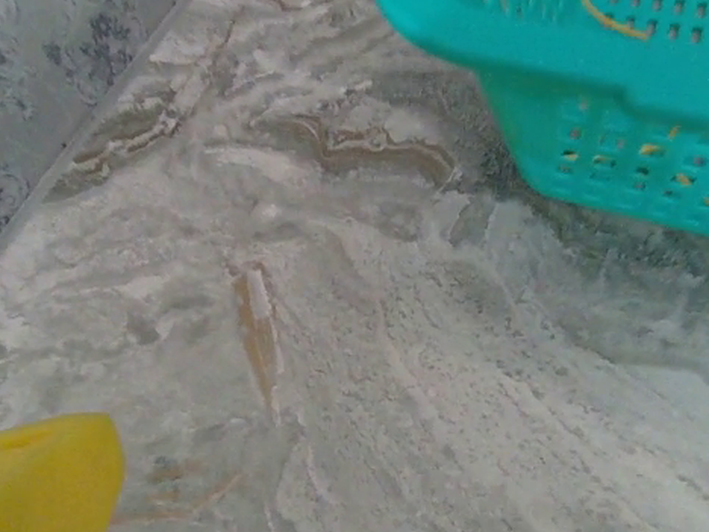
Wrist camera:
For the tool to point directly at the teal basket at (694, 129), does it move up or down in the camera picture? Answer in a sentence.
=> In the wrist camera frame, the gripper points at the teal basket by going up.
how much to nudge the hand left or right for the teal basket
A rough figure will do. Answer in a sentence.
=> Lining my fingers up with the teal basket takes a sideways move of 5 centimeters to the right.
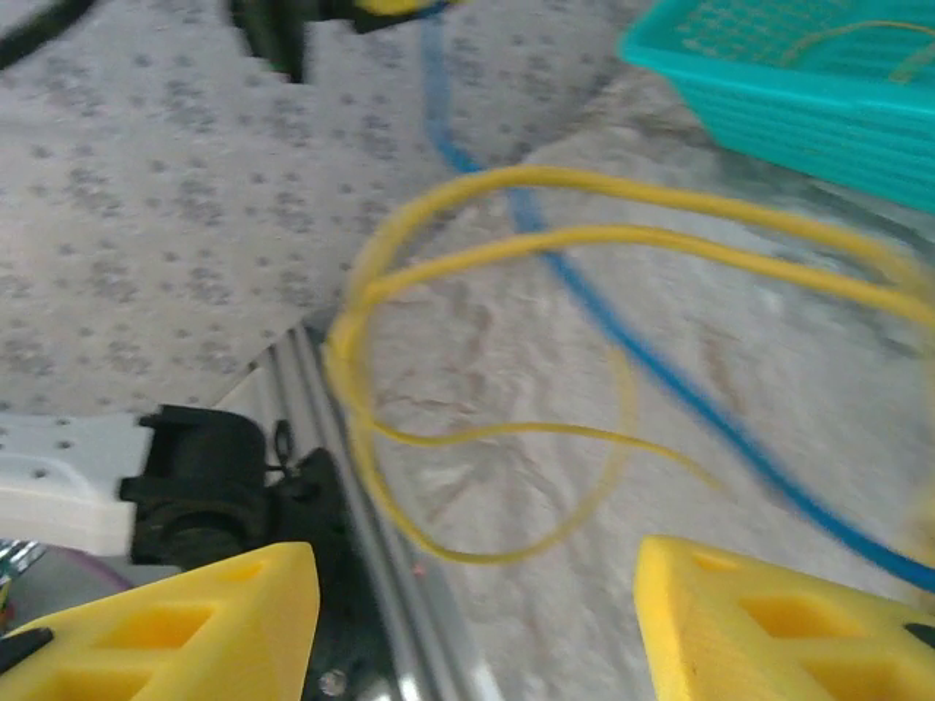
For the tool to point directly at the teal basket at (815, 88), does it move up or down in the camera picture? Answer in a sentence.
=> In the wrist camera frame, the gripper points at the teal basket by going up.
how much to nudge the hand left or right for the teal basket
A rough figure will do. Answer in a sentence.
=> Lining my fingers up with the teal basket takes a sideways move of 16 centimeters to the right.
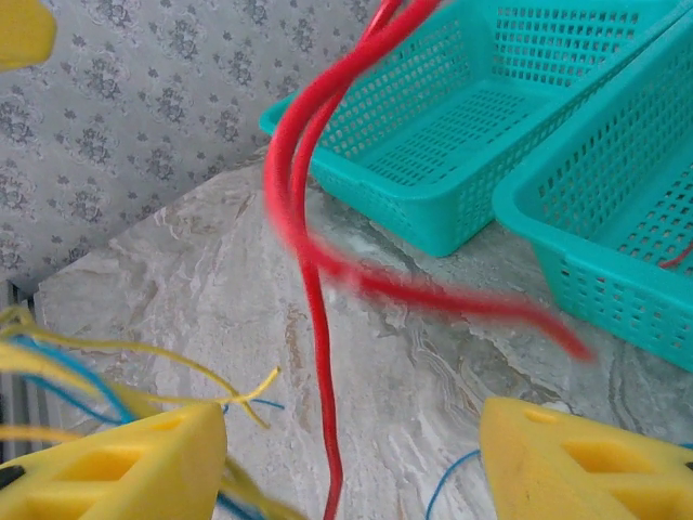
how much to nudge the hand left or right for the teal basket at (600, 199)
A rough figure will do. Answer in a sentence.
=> Lining my fingers up with the teal basket at (600, 199) takes a sideways move of 19 centimeters to the right.
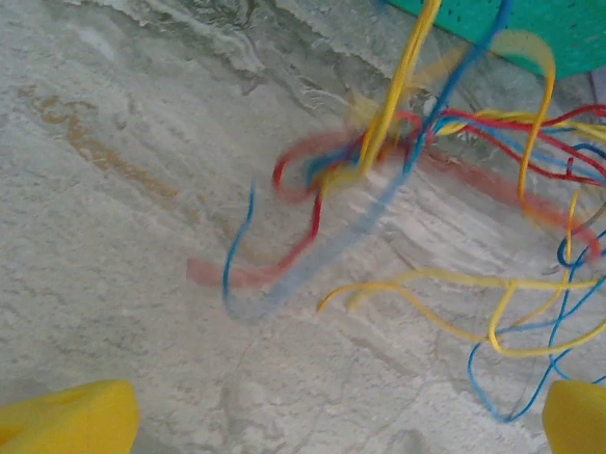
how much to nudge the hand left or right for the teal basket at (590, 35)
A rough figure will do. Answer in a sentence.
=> Lining my fingers up with the teal basket takes a sideways move of 18 centimeters to the right.
